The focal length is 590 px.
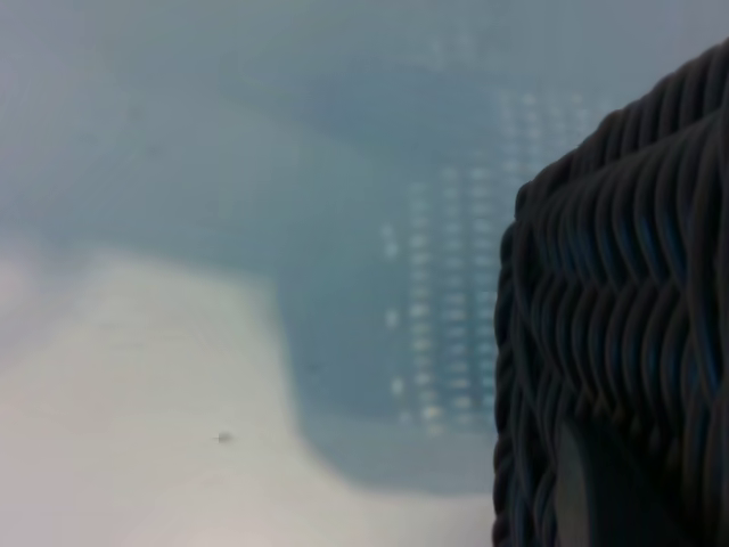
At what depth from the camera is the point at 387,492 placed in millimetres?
206

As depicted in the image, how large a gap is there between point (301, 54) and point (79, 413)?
5.29 inches

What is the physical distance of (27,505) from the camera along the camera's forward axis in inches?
6.75

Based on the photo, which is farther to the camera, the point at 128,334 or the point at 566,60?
the point at 566,60

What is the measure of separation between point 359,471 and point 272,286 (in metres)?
0.070

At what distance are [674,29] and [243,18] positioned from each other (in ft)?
0.595

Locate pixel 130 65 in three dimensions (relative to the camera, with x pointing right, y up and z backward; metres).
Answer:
(-0.075, 0.060, -0.185)

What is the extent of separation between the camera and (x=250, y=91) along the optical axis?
0.196m

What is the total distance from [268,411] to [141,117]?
0.102 metres

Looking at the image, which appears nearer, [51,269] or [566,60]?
[51,269]

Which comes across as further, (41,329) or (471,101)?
(471,101)

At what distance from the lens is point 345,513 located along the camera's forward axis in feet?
0.659

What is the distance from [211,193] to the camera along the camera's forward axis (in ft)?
0.627

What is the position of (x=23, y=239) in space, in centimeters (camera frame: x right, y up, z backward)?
(-10.2, 0.5, -17.5)

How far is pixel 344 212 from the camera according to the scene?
20.4 cm

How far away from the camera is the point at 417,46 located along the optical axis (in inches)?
8.46

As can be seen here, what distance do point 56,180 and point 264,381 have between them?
89 millimetres

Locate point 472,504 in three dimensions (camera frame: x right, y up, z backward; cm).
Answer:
(3.7, -9.0, -21.6)

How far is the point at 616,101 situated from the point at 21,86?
215mm

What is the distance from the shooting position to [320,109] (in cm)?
20.3

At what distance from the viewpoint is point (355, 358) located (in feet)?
0.670
